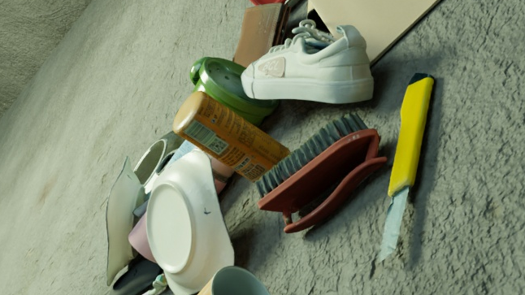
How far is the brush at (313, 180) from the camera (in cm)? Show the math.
Opposite edges: (272, 212), (375, 129)
Real size parallel to the image plane ≈ 13.6 cm
Apparent size = √((375 - 272)² + (212 - 129)²) = 132 px
Focal length ≈ 750 px
Depth = focal length · real size / apparent size = 750 · 13.6 / 132 = 77.3 cm
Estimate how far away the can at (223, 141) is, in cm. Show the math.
Opposite edges: (181, 105), (272, 166)
Real size parallel to the image plane ≈ 12.9 cm
Apparent size = √((272 - 181)² + (166 - 105)²) = 110 px
Depth = focal length · real size / apparent size = 750 · 12.9 / 110 = 88.0 cm
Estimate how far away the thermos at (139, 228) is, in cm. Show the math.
Opposite edges: (212, 159), (146, 259)
Real size parallel to the image plane ≈ 16.2 cm
Apparent size = √((212 - 146)² + (259 - 159)²) = 120 px
Depth = focal length · real size / apparent size = 750 · 16.2 / 120 = 101.2 cm
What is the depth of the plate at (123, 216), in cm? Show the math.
Opposite edges: (127, 157), (107, 285)
Real size parallel to the image plane ≈ 19.3 cm
Apparent size = √((127 - 107)² + (285 - 157)²) = 130 px
Depth = focal length · real size / apparent size = 750 · 19.3 / 130 = 111.3 cm
